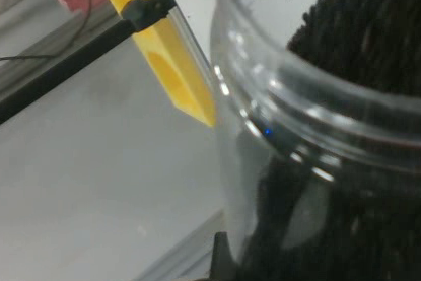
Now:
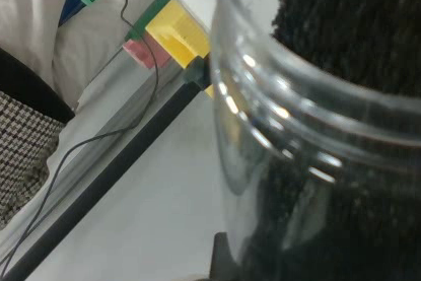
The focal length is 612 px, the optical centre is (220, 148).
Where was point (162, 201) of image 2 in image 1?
[62, 145]
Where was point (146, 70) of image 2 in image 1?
[68, 12]
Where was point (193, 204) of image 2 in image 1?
[94, 154]
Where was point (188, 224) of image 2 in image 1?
[85, 173]
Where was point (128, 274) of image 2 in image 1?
[12, 211]
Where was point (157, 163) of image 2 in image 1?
[64, 107]
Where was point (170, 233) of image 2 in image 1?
[65, 179]
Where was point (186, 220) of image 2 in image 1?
[83, 168]
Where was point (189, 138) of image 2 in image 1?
[102, 88]
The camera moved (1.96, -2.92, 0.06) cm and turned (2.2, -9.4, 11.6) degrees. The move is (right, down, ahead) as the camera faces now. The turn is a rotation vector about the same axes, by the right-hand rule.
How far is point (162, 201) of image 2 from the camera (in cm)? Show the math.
Same point in image 1: (62, 145)
Lens distortion: small
Without the rotation = (62, 145) rotated by (-2.2, 9.4, -11.6) degrees = (170, 189)
Parallax in y = 189 − 201 = -12 px
Pixels from centre = 189 − 148 = 41 px
Depth = (focal length × move down − pixels from centre × move ahead) / parallax = (612 × (-2.92) − 41 × 0.06) / (-12) = (-1787.04 − 2.46) / (-12) = -1789.5 / (-12) = 149.1 cm
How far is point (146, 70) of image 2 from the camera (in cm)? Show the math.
Same point in image 1: (68, 12)
Lens distortion: small
Without the rotation = (68, 12) rotated by (-2.2, 9.4, -11.6) degrees = (151, 62)
Parallax in y = 62 − 70 = -8 px, too small to triangulate
Depth by eye ≈ 224.2 cm
